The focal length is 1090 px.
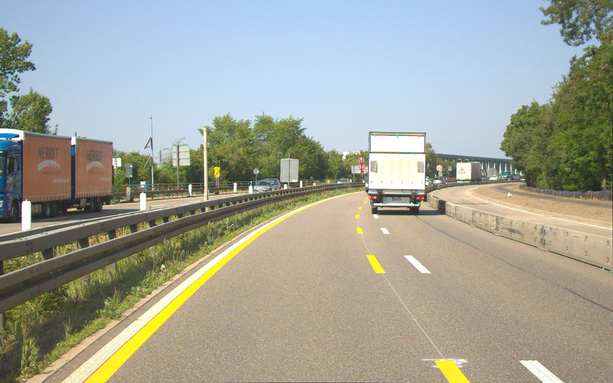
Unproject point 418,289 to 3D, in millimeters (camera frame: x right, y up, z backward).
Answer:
(1590, -1418, -15246)

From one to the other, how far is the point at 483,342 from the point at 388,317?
200 cm

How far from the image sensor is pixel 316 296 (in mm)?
14394

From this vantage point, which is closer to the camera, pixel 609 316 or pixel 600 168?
pixel 609 316

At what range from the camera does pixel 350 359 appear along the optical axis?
30.7 feet

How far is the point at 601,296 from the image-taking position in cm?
1446

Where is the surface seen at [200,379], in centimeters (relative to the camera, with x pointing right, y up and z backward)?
(-80, -147, -844)

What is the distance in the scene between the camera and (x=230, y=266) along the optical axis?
19459mm

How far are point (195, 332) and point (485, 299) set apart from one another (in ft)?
15.3

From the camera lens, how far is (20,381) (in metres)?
8.13

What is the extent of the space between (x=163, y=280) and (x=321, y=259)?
6276mm

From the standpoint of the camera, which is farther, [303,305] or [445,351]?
[303,305]

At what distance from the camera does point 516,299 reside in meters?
14.1

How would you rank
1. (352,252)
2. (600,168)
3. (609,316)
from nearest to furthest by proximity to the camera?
(609,316) → (352,252) → (600,168)

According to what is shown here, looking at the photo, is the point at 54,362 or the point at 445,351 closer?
the point at 54,362

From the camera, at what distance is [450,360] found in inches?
365

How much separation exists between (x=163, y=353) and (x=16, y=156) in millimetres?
39674

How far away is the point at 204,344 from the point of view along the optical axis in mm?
10210

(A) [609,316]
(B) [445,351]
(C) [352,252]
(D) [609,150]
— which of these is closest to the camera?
(B) [445,351]

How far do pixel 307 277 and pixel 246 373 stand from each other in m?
8.70

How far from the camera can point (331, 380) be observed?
834cm

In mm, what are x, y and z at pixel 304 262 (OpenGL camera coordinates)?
(3, -1386, -20317)

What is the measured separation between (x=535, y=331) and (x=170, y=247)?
31.1 ft
